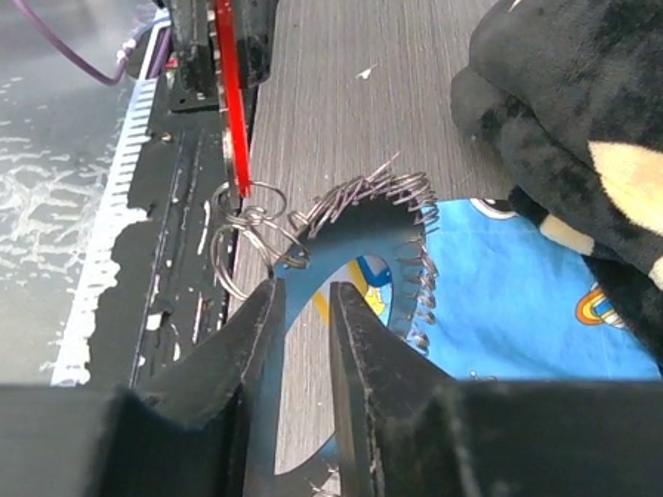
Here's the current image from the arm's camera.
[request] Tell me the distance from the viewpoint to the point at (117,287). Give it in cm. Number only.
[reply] 45.0
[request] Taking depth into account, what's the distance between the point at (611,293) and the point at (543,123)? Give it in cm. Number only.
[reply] 11.0
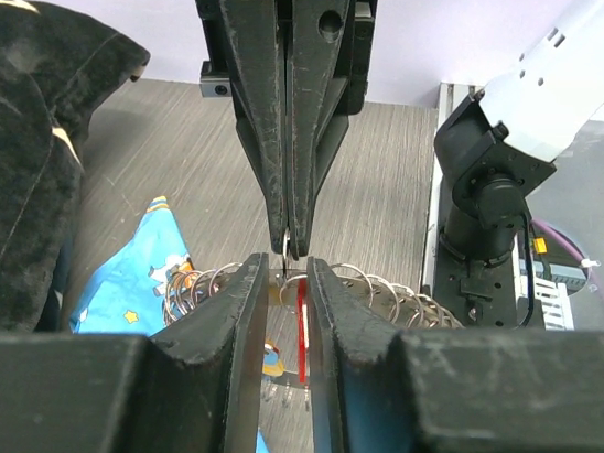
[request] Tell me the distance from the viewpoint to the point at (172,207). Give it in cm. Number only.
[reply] 49.9
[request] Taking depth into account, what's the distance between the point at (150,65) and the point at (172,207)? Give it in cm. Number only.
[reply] 38.7
